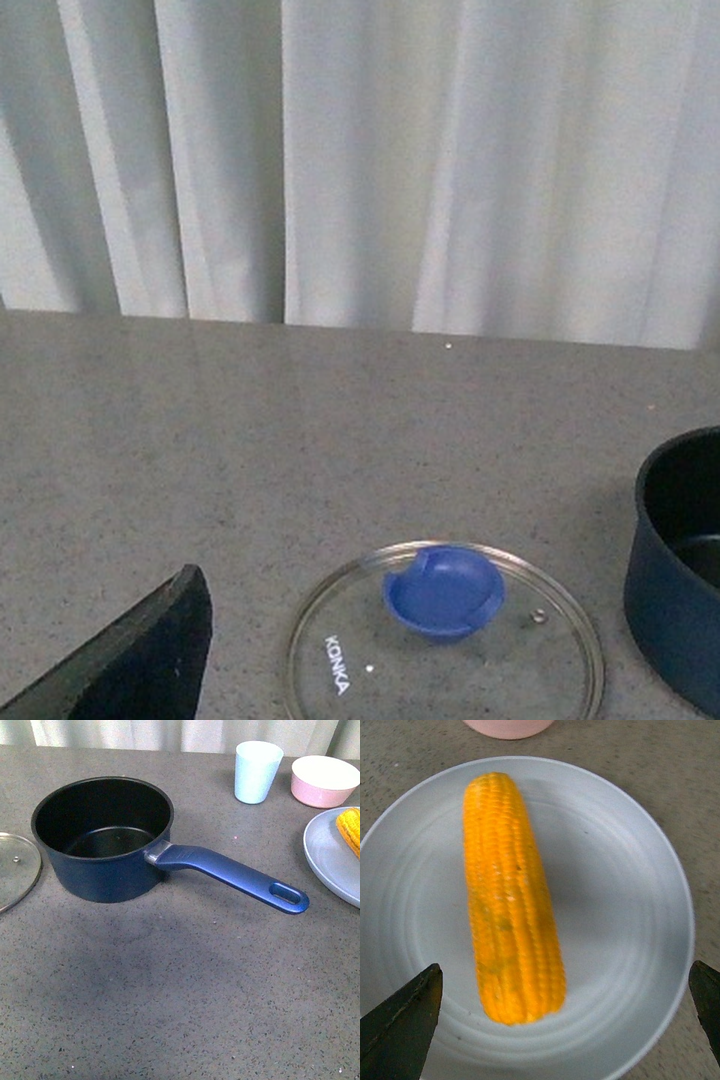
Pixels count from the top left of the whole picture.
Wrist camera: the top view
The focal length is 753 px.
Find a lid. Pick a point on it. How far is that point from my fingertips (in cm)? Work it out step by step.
Where the fingertips would meet: at (500, 597), depth ≈ 10.2 cm
Lid: at (440, 676), depth ≈ 38.8 cm
Forward = object depth - fingertip depth = 38.8 - 10.2 = 28.6 cm
Right of the fingertips ≈ -0.6 cm
Down from the fingertips ≈ 10.1 cm
Total distance = √(forward² + right² + down²) = √(28.6² + (-0.6)² + 10.1²) = 30.3 cm
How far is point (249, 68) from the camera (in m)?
0.639
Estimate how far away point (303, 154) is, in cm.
64.4
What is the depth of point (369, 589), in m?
0.441
